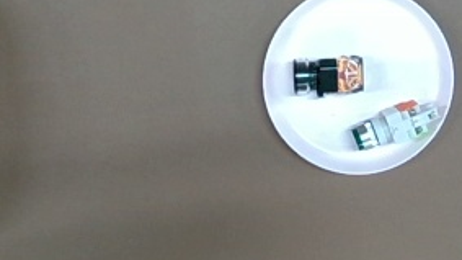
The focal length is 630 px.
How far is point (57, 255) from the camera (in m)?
0.657
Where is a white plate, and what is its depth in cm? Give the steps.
Pixel: (369, 22)
Endpoints: (263, 80), (453, 80)
Apparent size = 453 - 263 = 190 px
Actual size: about 18.5 cm
Distance = focal length * actual size / apparent size = 630 * 18.5 / 190 = 61.3 cm
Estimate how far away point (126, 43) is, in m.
0.632
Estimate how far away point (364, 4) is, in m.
0.617
